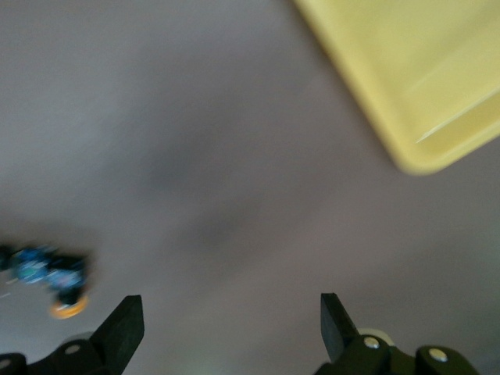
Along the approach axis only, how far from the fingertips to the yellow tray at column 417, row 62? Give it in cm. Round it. 13 cm.
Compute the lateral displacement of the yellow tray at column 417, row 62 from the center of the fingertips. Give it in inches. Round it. Right 6 in.
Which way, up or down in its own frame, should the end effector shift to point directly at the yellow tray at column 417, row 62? Up.
